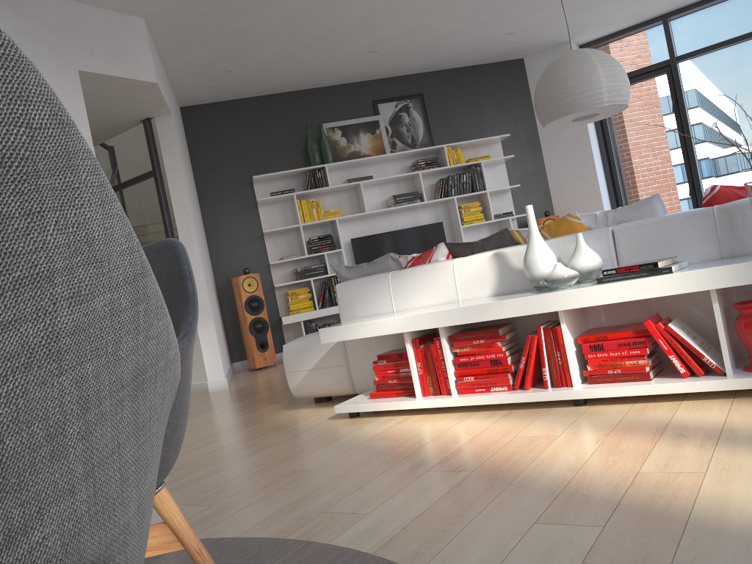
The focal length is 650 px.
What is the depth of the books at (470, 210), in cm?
764.3
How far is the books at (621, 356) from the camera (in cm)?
278.5
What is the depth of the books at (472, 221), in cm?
762.8
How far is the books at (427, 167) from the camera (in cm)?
754.5
